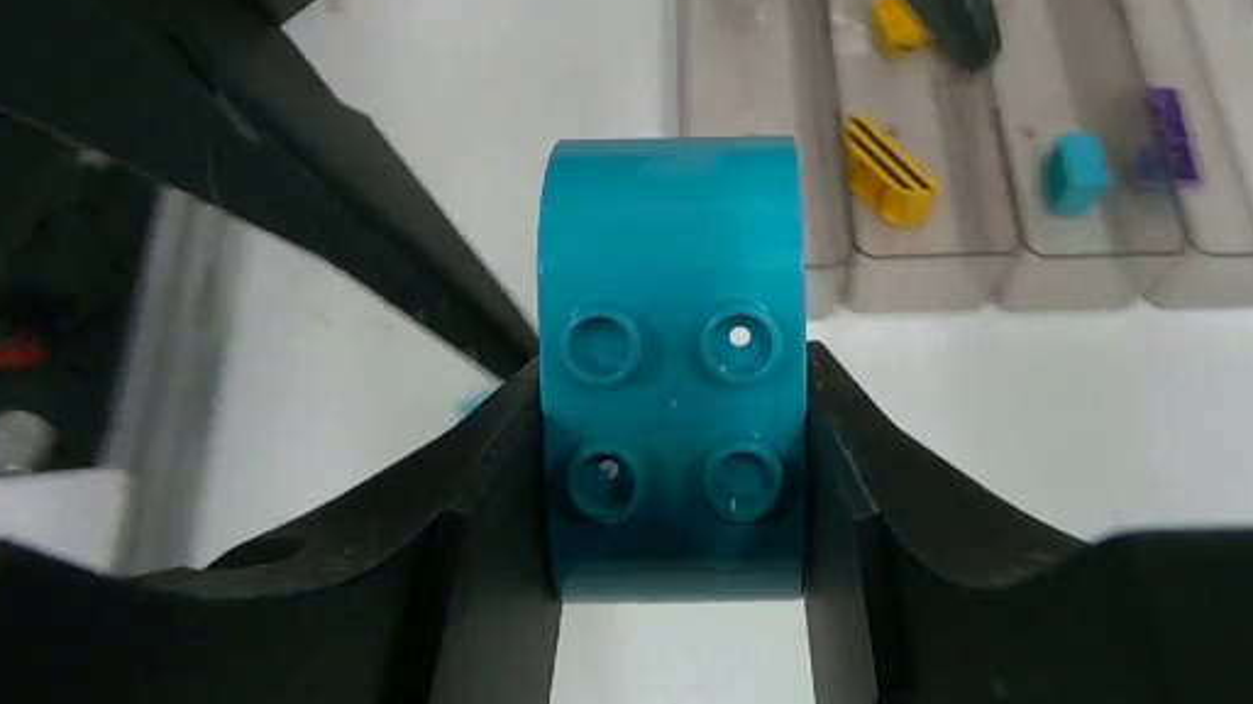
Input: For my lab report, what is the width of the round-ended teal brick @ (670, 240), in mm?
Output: 32 millimeters
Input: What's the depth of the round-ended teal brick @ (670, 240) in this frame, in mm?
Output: 117 millimeters
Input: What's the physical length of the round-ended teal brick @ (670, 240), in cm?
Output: 6.0 centimeters
